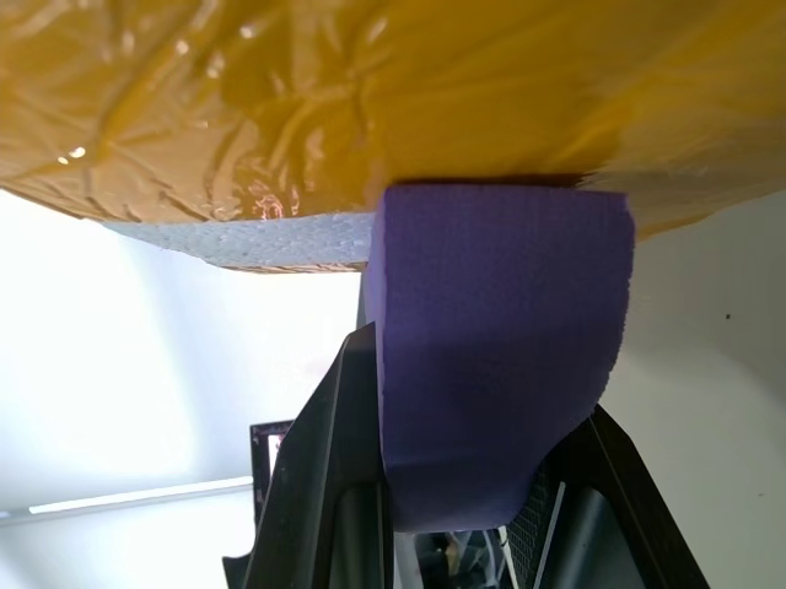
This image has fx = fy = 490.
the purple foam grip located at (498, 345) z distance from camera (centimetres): 5.7
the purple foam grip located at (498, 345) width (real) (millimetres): 29
